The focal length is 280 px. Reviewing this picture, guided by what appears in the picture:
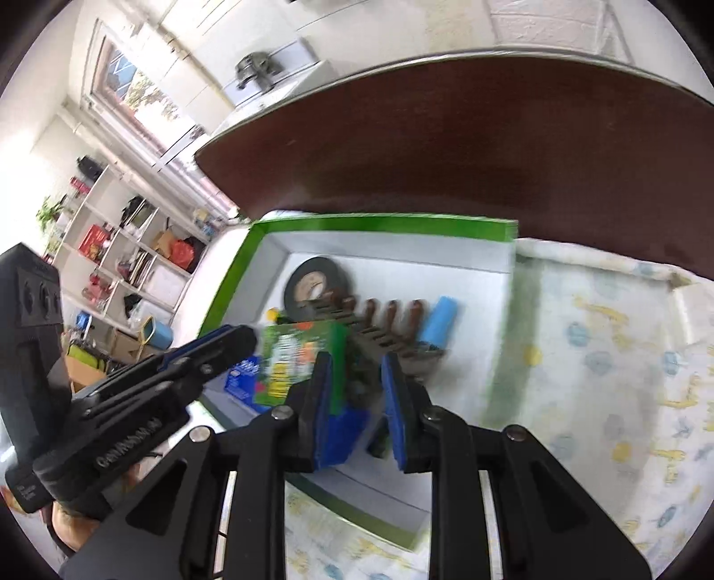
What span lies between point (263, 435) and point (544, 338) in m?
0.175

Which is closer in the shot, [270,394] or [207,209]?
[270,394]

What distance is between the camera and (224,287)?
259 mm

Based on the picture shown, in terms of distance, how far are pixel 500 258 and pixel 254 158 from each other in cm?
23.5

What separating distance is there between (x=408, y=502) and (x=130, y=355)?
2.018 m

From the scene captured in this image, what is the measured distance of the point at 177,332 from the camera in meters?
1.526

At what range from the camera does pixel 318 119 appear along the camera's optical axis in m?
0.160

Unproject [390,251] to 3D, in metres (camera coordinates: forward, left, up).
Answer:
(0.220, -0.025, 0.034)

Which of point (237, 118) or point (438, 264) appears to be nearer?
point (438, 264)

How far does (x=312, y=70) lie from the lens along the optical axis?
46.9 cm

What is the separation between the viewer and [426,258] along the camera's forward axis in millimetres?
210

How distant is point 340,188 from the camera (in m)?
0.228

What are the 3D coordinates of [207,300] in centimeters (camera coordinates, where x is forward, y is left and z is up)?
(147.3, 92.1, -4.8)

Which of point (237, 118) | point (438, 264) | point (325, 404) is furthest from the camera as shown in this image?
point (237, 118)

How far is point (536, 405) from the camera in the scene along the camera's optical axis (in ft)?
0.451

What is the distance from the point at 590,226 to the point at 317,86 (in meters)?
0.201

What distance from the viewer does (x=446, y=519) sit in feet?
0.133

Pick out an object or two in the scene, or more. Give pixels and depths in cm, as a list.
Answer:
- printed box (294, 357): 15.5 cm
